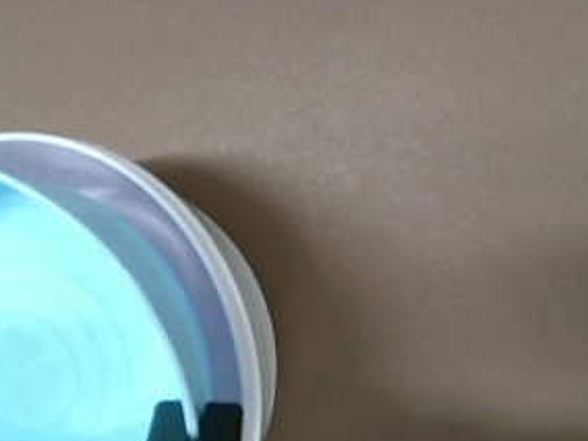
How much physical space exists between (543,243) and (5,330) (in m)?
0.133

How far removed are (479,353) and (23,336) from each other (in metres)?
0.112

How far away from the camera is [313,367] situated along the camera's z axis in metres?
0.219

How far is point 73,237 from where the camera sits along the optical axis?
184mm

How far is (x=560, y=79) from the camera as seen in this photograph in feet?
0.661

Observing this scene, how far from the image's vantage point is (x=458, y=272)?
0.208m

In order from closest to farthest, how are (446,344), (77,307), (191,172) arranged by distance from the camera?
(77,307), (446,344), (191,172)

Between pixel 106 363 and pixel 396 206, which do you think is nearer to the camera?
pixel 106 363

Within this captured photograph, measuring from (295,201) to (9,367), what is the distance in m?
0.085

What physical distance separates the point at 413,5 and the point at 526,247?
2.74 inches

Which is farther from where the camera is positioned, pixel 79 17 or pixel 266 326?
pixel 79 17

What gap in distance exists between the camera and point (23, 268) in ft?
0.615

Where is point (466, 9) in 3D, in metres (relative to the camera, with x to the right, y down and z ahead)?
(0.045, -0.055, 0.208)

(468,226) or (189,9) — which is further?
(189,9)

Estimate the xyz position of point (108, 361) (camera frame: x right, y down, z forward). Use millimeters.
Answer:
(-44, 33, 190)

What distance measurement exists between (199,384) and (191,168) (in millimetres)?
88

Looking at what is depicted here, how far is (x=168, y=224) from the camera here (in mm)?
187

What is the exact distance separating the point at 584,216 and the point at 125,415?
0.396ft

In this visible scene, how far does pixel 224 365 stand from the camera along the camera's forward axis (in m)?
0.174

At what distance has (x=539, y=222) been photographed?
0.665 ft

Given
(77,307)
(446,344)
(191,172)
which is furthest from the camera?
(191,172)

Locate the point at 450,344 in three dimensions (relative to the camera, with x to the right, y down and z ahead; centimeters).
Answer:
(3.9, 3.1, 20.9)

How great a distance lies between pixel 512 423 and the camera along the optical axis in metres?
0.204
